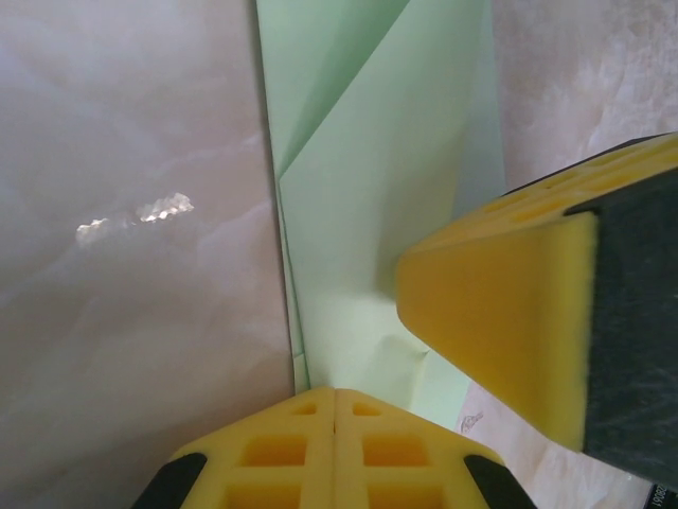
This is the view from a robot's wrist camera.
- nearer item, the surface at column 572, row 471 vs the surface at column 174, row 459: The surface at column 174, row 459.
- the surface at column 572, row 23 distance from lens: 176 mm.
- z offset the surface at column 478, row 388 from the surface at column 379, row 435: 71 mm.
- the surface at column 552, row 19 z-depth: 163 mm.
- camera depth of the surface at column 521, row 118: 150 mm.
